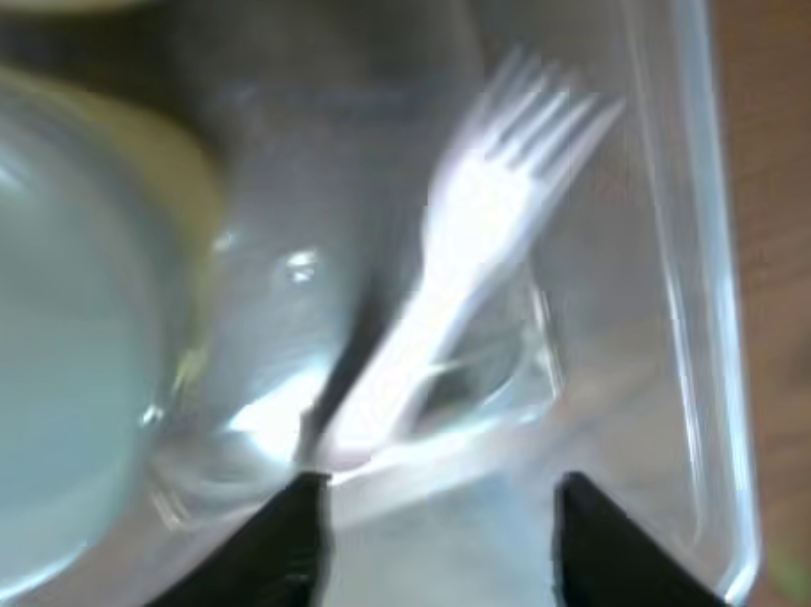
Measured from the fingertips, the white plastic fork located at (464,261) is 124 mm away.
The axial distance from the jaws to the container located at (694,299) is 138 mm.
